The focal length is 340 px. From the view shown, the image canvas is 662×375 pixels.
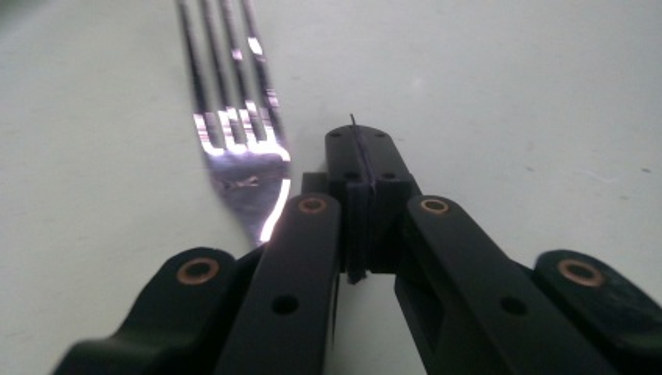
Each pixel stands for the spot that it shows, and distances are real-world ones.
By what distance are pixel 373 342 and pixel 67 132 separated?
0.108 meters

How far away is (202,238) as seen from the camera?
0.098 meters

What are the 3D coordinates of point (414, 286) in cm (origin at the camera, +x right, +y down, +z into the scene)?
(1.9, 2.3, 7.8)

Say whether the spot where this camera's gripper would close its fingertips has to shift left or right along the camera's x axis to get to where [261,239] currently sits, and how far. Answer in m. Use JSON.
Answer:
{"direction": "left", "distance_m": 0.026}

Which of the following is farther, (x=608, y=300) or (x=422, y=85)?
(x=422, y=85)

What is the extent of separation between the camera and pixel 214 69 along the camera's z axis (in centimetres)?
10.4

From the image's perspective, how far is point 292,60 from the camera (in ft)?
0.358

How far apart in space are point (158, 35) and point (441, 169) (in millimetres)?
99

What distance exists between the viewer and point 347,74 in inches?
4.43

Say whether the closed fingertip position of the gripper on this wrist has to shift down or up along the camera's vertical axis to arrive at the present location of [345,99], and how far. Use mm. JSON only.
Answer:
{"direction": "up", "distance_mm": 24}

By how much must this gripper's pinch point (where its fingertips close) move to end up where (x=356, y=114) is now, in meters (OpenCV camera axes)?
(0.004, -0.019, 0.004)

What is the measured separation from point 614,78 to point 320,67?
0.394 feet

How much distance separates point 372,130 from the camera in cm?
11.0

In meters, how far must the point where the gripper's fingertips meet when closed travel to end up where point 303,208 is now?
0.035

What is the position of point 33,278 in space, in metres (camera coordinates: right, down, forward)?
(-0.078, 0.024, 0.088)

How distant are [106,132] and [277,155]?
48 mm

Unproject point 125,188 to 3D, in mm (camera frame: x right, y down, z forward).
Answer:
(-58, 0, 95)

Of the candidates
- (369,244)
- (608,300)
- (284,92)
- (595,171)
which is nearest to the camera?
(608,300)

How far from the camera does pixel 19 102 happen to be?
0.302 feet

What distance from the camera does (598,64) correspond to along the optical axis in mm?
135

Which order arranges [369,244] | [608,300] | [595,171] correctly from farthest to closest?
[595,171] > [369,244] > [608,300]

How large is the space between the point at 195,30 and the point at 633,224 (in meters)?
0.172

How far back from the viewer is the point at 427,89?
11.8 centimetres

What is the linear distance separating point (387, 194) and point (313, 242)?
25 millimetres

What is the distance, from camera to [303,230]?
6.8cm

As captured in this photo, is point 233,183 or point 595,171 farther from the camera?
point 595,171
